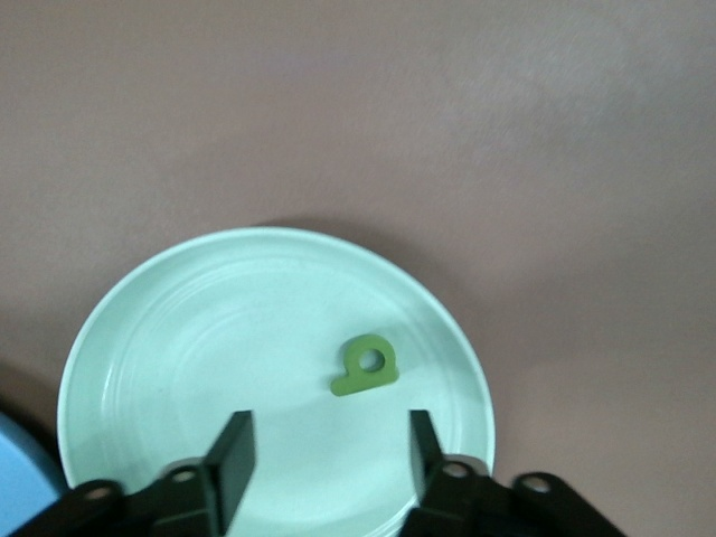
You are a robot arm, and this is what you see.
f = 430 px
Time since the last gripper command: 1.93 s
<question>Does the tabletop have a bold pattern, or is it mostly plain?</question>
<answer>The tabletop is mostly plain, with no bold pattern.</answer>
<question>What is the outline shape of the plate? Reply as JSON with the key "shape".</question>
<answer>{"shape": "round"}</answer>
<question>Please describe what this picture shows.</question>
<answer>A pale mint-green plate sits on a plain brownish surface, with a small green piece that has a hole in it lying on the plate. Two black gripper fingers reach in from the bottom edge. Part of a blue object shows in the lower left corner.</answer>
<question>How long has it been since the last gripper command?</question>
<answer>It has been 1.93 s since the last gripper command.</answer>
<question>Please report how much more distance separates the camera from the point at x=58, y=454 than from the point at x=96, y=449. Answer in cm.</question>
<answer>3.6 cm</answer>
